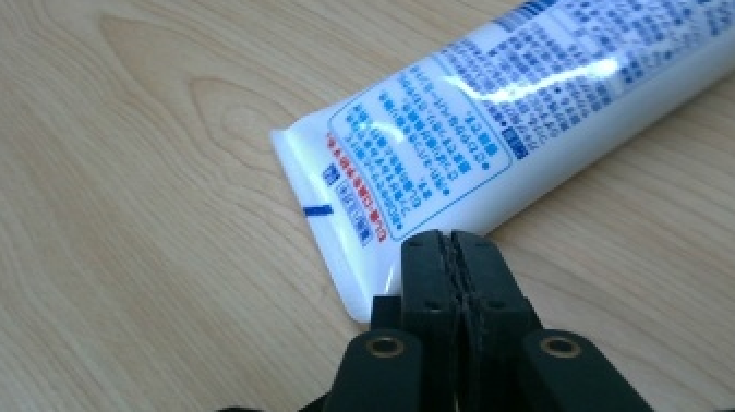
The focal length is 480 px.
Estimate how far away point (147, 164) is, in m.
0.143
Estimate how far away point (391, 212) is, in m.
0.114
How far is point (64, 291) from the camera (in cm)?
12.8
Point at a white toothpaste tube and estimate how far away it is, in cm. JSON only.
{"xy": [432, 153], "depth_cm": 11.3}
